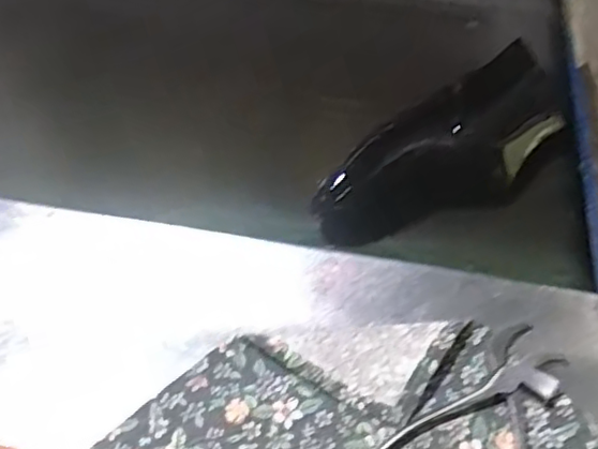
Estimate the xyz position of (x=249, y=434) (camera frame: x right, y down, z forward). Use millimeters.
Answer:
(-35, 148, 464)

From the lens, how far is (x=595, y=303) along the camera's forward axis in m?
0.534

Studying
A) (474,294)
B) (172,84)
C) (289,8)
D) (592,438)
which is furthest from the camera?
(172,84)

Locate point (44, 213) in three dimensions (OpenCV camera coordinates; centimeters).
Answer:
(-21.6, -0.9, 56.1)

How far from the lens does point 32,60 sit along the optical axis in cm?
101.8

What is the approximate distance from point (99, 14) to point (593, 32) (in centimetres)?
62.7

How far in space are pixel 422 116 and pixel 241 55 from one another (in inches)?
14.23

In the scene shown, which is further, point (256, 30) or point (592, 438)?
point (256, 30)

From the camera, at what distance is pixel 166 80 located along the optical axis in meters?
0.978

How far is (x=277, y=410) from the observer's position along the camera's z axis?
1.562 feet

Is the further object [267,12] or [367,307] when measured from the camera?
[267,12]

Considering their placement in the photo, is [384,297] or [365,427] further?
[384,297]

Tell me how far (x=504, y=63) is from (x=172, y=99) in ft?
1.643

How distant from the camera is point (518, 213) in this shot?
623mm

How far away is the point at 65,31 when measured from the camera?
0.967 metres

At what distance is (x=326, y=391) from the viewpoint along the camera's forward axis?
48.4 cm

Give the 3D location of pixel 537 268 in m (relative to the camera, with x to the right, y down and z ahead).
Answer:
(0.204, 0.038, 0.585)

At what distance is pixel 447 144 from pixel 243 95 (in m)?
0.403

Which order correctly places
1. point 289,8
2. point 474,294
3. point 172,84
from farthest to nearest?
point 172,84
point 289,8
point 474,294

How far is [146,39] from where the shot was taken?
950mm

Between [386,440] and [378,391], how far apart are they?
0.115ft

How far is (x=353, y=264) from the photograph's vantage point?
0.545 metres

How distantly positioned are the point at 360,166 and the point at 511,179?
0.156 metres
